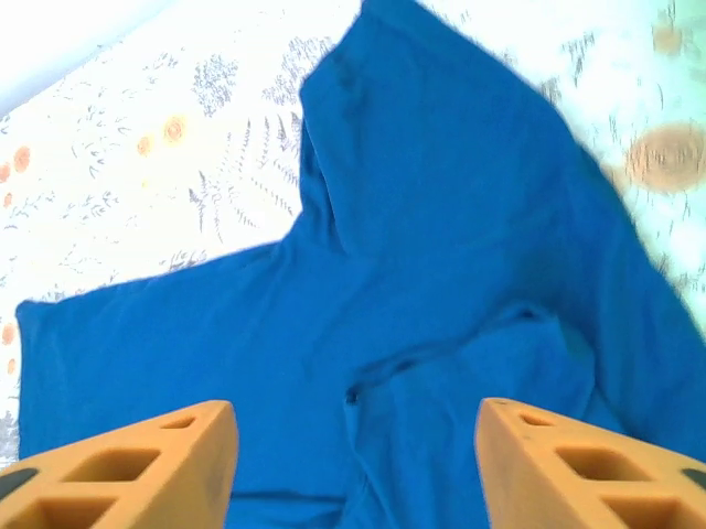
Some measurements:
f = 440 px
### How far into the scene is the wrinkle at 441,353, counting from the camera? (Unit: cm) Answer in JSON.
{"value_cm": 27.0}

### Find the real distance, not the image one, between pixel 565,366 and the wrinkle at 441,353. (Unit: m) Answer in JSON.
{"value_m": 0.071}

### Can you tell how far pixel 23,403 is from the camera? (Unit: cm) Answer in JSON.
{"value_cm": 47.5}

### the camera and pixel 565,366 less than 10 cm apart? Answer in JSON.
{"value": false}

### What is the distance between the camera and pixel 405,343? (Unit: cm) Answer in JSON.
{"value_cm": 28.2}

